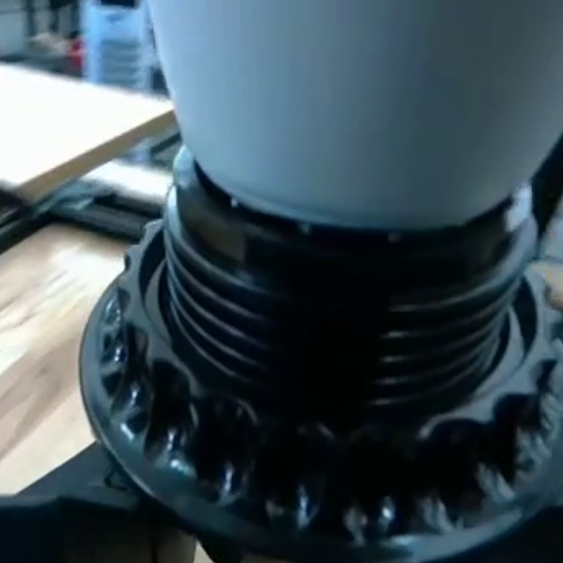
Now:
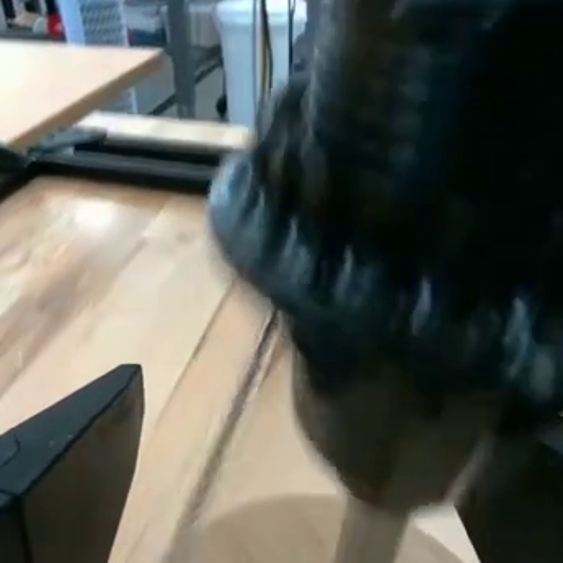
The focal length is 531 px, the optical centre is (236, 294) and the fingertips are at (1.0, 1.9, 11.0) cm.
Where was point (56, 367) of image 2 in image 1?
[45, 445]
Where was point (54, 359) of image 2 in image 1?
[45, 435]
